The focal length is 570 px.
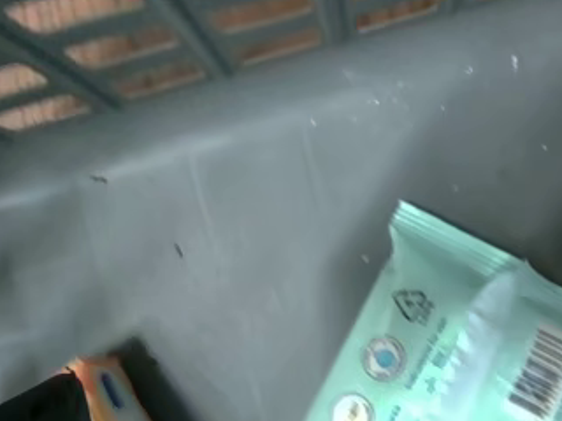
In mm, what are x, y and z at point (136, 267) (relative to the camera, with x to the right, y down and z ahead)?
(-50, 20, 209)

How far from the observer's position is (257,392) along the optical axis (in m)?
0.20

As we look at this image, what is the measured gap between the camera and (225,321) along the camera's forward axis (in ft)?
0.66

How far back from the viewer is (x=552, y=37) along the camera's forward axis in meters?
0.19

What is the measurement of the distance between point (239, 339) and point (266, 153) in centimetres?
6.5

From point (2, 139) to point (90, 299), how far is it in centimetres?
6.1

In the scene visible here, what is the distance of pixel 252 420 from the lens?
19.8cm

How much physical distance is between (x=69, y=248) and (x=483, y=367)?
0.15m

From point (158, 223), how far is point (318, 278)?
0.06m

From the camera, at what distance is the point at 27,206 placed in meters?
0.22

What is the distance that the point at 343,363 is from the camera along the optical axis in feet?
0.62

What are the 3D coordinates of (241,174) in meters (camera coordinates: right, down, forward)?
(-0.013, -0.013, 0.206)

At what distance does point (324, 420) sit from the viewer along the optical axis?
18.9 centimetres

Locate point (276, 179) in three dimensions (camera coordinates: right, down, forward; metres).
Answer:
(-0.001, -0.011, 0.204)

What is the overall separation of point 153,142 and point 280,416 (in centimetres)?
10.5

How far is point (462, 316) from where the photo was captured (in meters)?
0.18

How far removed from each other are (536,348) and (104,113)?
0.556 ft

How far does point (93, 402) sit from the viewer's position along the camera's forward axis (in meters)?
0.18
